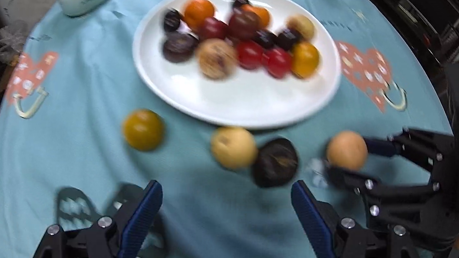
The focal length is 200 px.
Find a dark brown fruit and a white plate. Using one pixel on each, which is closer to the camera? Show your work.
Dark brown fruit: at (275, 162), depth ~ 17.1 cm
White plate: at (242, 105), depth ~ 20.8 cm
Comparison: 17.1 < 20.8
Answer: dark brown fruit
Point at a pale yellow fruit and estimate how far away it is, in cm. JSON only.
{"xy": [234, 147], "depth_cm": 16.3}
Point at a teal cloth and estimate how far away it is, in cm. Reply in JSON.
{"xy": [64, 60], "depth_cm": 22.7}
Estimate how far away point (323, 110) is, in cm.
21.8
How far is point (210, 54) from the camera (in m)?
0.19
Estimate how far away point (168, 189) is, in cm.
17.2
